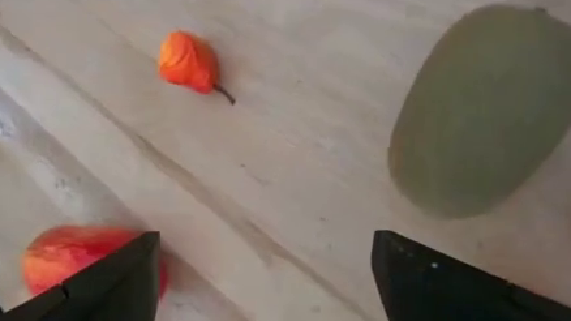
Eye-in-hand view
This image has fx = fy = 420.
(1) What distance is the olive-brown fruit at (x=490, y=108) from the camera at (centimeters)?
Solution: 13.3
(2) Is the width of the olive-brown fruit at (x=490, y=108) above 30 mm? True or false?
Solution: true
